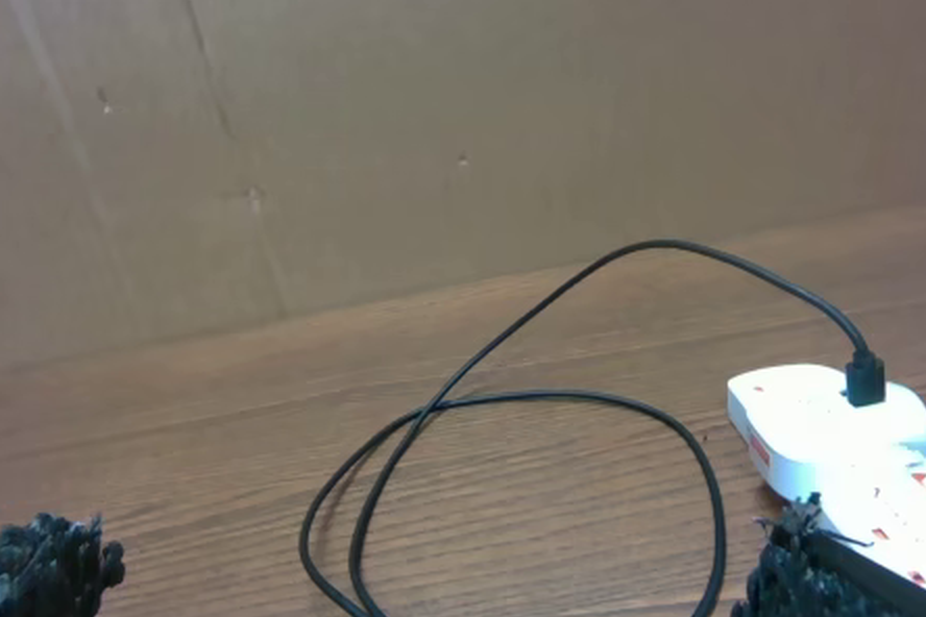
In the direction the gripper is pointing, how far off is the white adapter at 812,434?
Approx. 17.1 cm
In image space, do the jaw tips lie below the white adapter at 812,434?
Yes
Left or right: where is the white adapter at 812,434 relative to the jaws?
Right
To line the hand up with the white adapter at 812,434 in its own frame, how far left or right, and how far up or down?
Right by 16.3 cm, down by 10.1 cm
